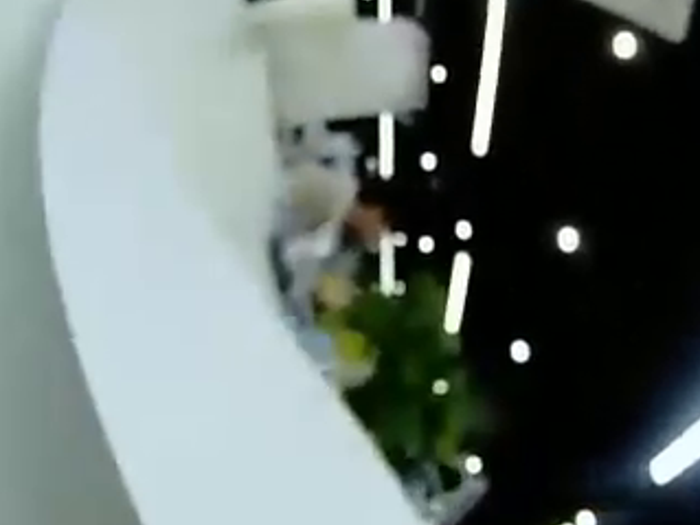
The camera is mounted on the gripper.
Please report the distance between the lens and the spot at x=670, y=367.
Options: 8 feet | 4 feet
8 feet
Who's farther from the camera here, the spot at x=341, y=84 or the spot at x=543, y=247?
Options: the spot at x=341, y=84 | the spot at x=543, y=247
the spot at x=341, y=84
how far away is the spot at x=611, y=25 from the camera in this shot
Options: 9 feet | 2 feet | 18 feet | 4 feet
9 feet
